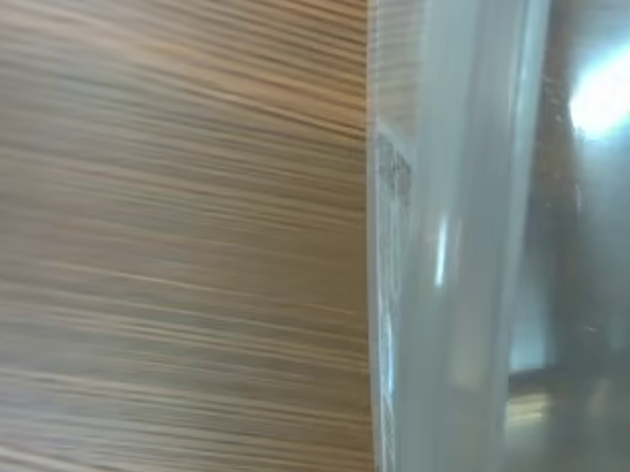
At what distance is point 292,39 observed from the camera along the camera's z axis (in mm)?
198

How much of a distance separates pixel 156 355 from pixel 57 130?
72 mm

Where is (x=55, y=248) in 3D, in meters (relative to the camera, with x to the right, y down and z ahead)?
(-0.075, 0.004, 0.214)

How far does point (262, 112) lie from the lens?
0.202 metres

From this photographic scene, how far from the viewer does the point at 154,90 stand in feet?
0.669

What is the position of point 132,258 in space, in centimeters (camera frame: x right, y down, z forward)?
(-5.3, 0.7, 21.3)

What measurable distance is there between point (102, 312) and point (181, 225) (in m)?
0.037

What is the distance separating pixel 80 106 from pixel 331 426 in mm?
122

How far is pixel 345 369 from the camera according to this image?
8.39 inches

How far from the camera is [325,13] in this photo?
19.6 centimetres

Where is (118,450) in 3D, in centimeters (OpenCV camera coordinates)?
(-6.2, 7.0, 22.3)

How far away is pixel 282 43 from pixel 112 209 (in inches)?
2.77

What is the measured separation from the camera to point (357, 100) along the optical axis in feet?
0.653

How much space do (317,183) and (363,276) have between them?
3.2 cm

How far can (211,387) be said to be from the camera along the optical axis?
0.714 ft

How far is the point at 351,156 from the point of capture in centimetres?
20.2

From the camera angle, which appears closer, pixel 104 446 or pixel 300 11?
pixel 300 11

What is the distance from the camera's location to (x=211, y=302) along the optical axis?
0.698ft

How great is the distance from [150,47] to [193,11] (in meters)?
0.016

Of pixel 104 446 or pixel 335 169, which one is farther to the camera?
pixel 104 446
